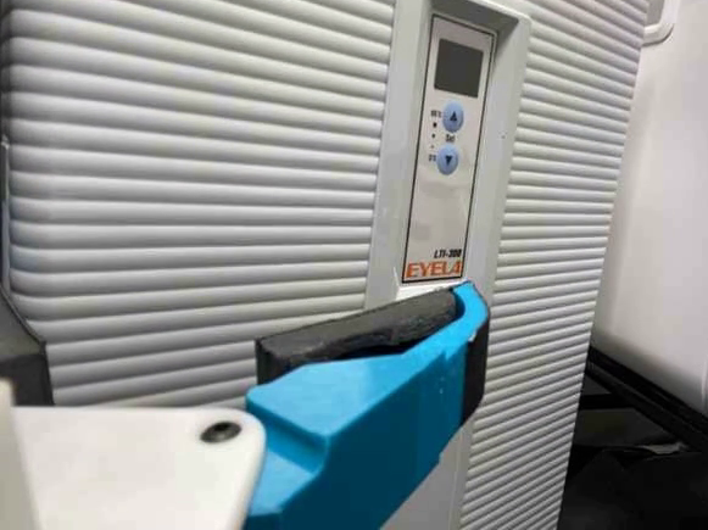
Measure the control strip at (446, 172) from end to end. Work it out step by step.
True size ≈ 11.1 cm
Edge pixels: (435, 279), (463, 23)
Size in pixels = √((463 − 435)² + (279 − 23)²) = 258 px
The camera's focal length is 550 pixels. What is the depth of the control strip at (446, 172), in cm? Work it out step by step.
Depth = focal length × true size ÷ size in pixels = 550 × 11.1 ÷ 258 = 23.7 cm
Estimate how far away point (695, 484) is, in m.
0.451
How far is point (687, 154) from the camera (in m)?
0.334
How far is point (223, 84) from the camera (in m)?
0.176
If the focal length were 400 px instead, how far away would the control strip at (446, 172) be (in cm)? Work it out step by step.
Depth = focal length × true size ÷ size in pixels = 400 × 11.1 ÷ 258 = 17.2 cm
